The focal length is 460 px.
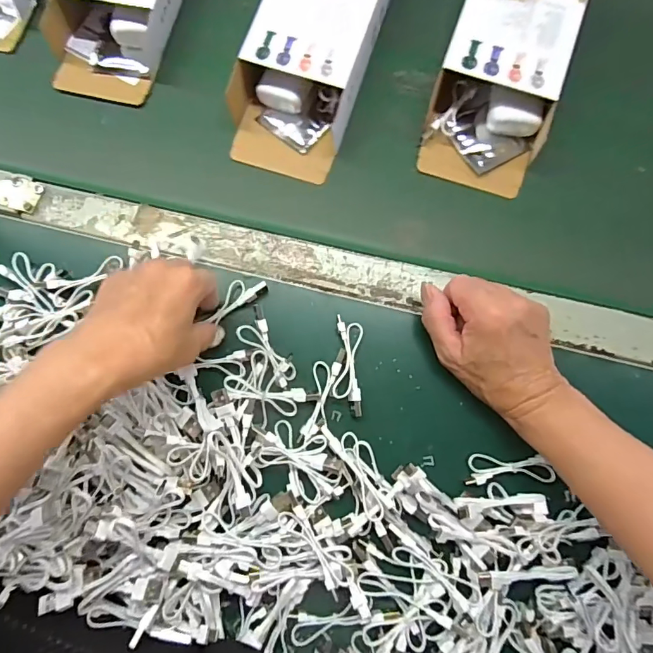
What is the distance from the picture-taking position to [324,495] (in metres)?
0.350

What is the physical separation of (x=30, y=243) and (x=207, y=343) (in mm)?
201

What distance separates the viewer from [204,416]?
33.7 centimetres

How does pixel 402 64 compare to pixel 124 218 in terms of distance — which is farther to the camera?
pixel 402 64

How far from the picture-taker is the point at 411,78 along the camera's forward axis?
0.446m

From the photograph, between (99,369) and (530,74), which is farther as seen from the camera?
(530,74)

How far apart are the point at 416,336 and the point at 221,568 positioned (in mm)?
230

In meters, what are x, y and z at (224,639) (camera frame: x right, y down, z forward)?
(-0.075, 0.225, 0.331)

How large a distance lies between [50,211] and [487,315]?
0.386 metres

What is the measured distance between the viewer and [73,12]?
406 mm

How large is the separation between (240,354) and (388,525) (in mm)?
171

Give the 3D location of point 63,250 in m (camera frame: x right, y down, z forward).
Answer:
(-0.236, -0.068, 0.385)

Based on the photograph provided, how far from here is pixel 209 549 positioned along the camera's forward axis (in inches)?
12.83

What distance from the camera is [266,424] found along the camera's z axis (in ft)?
1.191

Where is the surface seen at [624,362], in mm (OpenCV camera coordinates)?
(236, 28, 390)

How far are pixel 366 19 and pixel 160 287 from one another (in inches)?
11.84

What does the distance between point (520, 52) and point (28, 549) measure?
0.544 m

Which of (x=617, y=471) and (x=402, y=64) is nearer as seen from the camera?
(x=617, y=471)

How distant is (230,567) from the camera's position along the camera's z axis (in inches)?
12.74

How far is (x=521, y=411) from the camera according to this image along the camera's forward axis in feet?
1.115

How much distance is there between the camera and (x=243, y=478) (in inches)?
13.32

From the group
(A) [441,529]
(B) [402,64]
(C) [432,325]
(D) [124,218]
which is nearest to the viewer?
(A) [441,529]

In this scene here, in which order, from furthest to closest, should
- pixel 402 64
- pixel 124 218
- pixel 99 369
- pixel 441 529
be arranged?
pixel 402 64 → pixel 124 218 → pixel 441 529 → pixel 99 369
